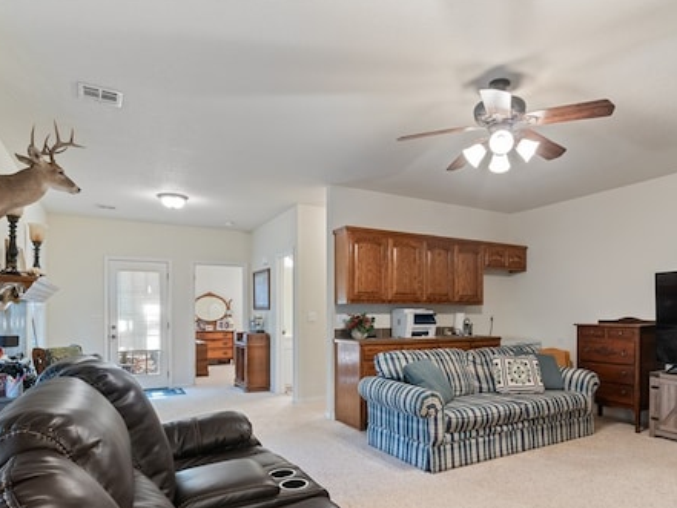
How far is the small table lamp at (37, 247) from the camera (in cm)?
378.1
